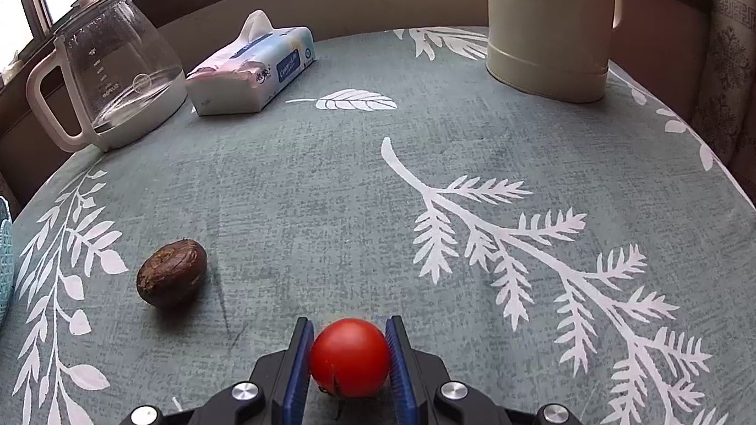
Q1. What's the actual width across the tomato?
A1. 27 millimeters, roughly.

